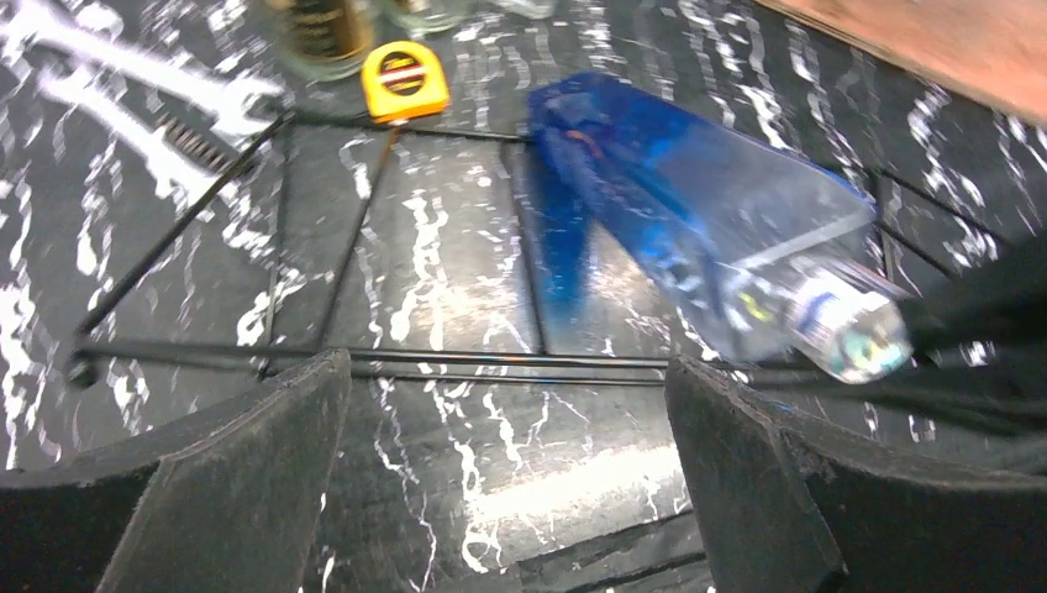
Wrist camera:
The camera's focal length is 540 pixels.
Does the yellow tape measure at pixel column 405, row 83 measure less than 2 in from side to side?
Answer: no
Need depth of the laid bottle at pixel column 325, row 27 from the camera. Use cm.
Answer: 35.8
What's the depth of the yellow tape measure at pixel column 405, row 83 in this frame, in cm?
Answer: 41.0
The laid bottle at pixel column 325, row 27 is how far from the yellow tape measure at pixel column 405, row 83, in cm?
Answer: 7.0
